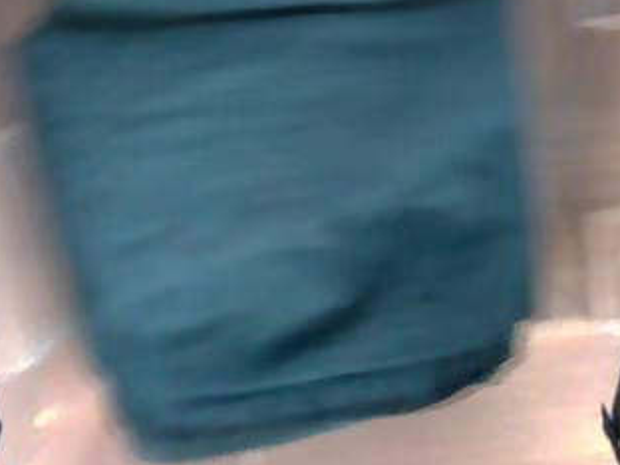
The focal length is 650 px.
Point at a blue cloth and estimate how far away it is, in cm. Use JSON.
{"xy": [265, 64], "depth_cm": 25.2}
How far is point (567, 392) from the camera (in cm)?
37.5
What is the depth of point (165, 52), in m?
0.25
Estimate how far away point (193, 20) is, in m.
0.25
